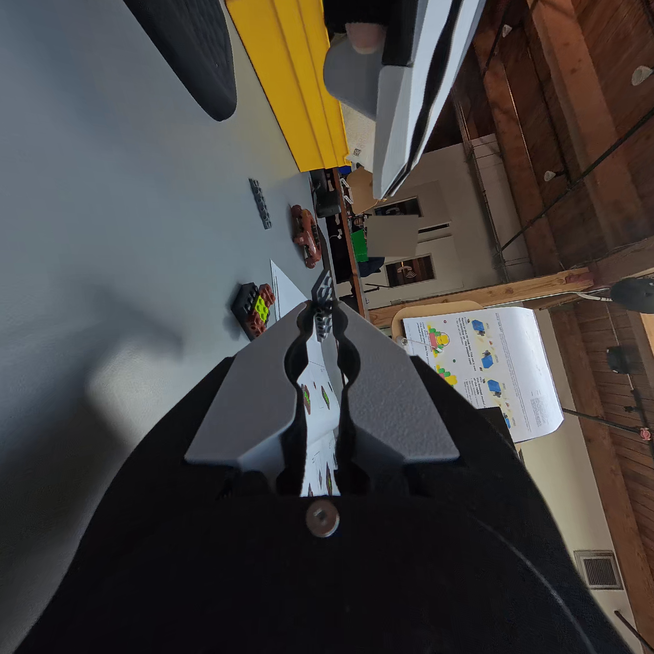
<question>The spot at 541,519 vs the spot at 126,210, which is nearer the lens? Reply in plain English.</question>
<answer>The spot at 541,519 is in front.</answer>
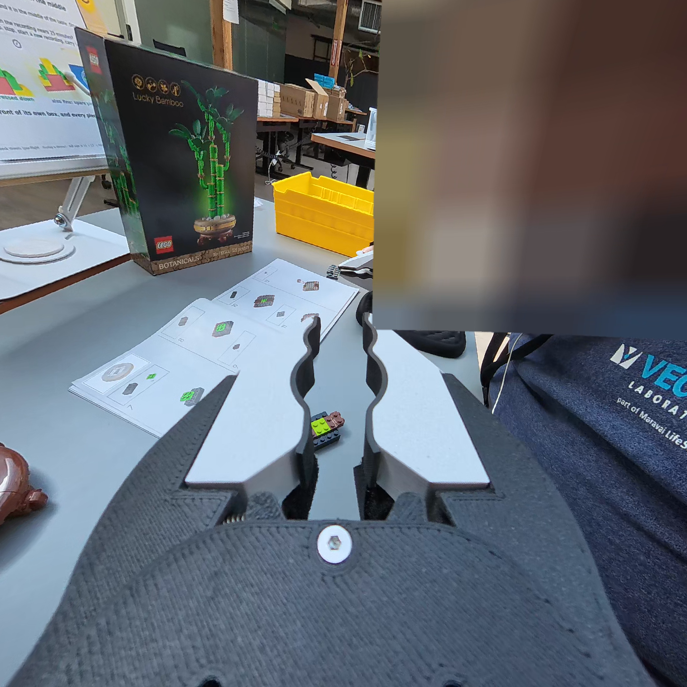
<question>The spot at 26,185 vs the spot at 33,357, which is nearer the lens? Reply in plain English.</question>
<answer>The spot at 33,357 is in front.</answer>
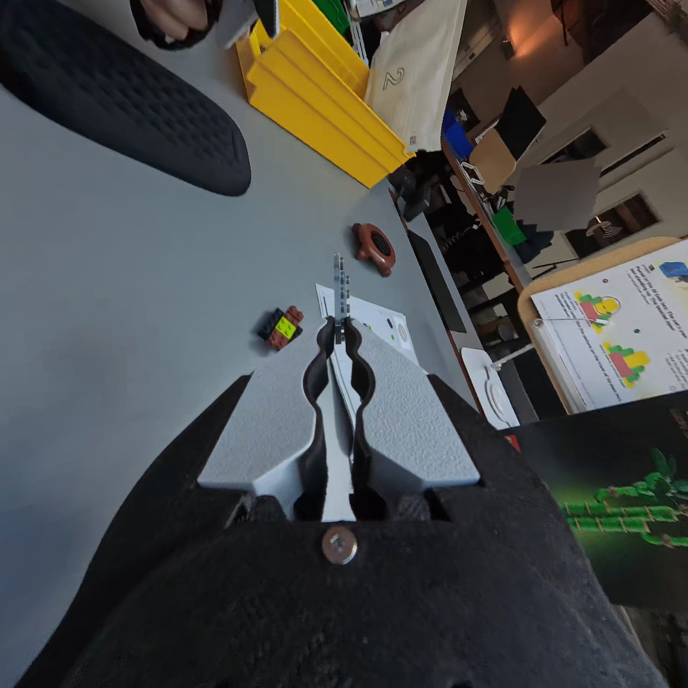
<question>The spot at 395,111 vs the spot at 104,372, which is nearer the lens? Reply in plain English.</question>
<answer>The spot at 104,372 is in front.</answer>
